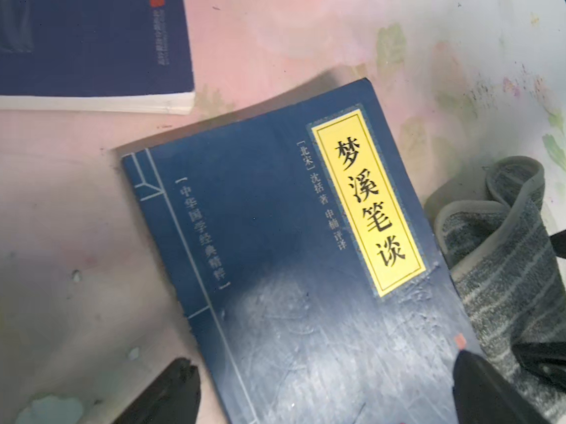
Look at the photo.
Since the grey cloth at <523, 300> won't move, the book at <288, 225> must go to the right in the image to meet it.
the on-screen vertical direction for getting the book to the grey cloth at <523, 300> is down
